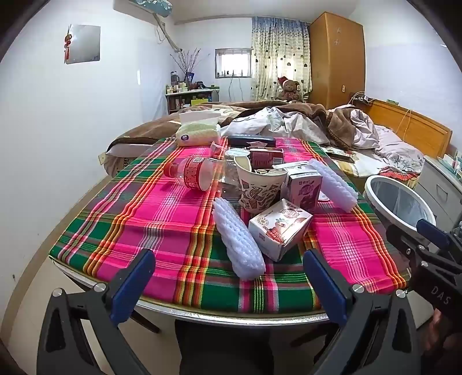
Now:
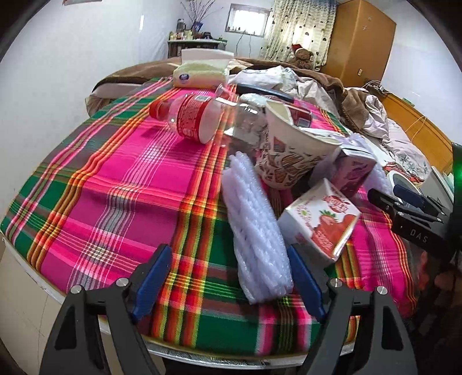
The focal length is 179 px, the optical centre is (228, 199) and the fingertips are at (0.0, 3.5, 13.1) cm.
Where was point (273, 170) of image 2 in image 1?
[248, 200]
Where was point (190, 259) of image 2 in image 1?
[198, 257]
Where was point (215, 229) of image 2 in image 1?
[213, 240]
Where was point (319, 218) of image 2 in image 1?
[275, 223]
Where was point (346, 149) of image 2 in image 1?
[292, 175]
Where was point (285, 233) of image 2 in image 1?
[255, 236]
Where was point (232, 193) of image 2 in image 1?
[217, 221]
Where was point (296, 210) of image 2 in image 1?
[256, 220]
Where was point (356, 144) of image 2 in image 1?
[306, 167]
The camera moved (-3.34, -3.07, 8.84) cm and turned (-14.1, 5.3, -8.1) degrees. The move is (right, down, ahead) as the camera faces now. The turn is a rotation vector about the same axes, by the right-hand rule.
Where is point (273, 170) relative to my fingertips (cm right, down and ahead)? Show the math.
In image 1: (248, 200)
Lens distortion: small
Corrected for the turn = (248, 200) rotated by (14.1, -5.3, 8.1) degrees = (234, 157)
Disparity in x = 234 − 273 = -39 px
Pixels from centre = 234 − 228 = 6 px
Depth = (focal length × move right − pixels from centre × move ahead) ÷ disparity = (179 × (-3.34) − 6 × 8.84) ÷ (-39) = (-597.86 − 53.04) ÷ (-39) = -650.9 ÷ (-39) = 16.7 cm
Right of the camera ≈ 4.4 cm
Down from the camera ≈ -2.8 cm
Offset = (right, down, depth) − fingertips = (4.4, -2.8, 16.7) − (0.0, 3.5, 13.1) = (4.4, -6.3, 3.6) cm
Between the fingers? no
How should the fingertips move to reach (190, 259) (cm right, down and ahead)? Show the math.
In image 1: (198, 257)
Lens distortion: small
Corrected for the turn = (198, 257) rotated by (14.1, -5.3, 8.1) degrees = (178, 206)
Disparity in y = 206 − 259 = -53 px
Pixels from centre = 206 − 199 = 7 px
Depth = (focal length × move down − pixels from centre × move ahead) ÷ disparity = (179 × (-3.07) − 7 × 8.84) ÷ (-53) = (-549.53 − 61.88) ÷ (-53) = -611.41 ÷ (-53) = 11.5 cm
Right of the camera ≈ -2.6 cm
Down from the camera ≈ 4.1 cm
Offset = (right, down, depth) − fingertips = (-2.6, 4.1, 11.5) − (0.0, 3.5, 13.1) = (-2.6, 0.6, -1.6) cm
Between the fingers? maybe
